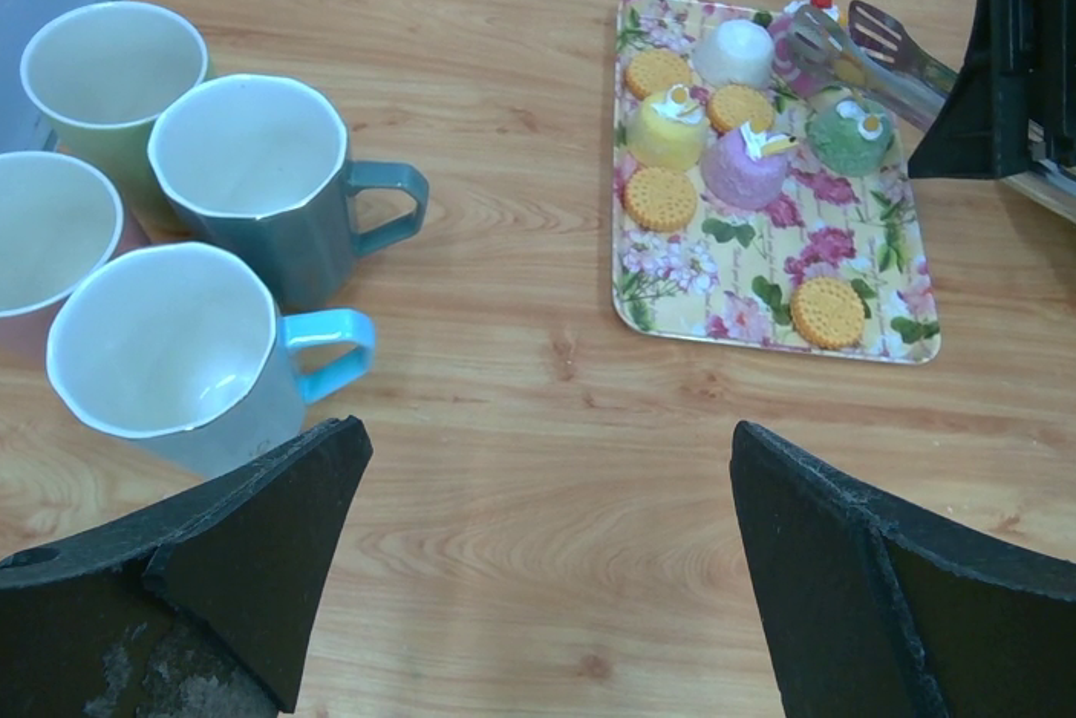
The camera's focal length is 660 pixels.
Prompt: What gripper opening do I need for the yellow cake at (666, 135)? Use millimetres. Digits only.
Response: 53

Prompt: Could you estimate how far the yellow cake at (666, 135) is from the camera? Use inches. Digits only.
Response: 17

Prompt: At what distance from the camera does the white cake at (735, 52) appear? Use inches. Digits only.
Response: 19

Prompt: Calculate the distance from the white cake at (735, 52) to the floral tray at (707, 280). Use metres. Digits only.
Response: 0.18

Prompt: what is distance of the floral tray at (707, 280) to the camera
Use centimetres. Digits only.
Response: 42

